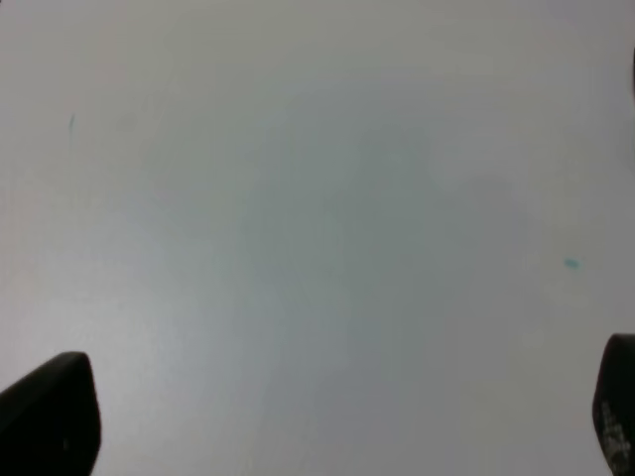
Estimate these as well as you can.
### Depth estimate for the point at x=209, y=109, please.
16.8 in

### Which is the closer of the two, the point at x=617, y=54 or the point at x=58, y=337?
The point at x=58, y=337

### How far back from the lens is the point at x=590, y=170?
16.3 in

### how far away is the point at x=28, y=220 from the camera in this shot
15.5 in

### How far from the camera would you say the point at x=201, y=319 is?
14.5 in

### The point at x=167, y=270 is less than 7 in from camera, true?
Nope

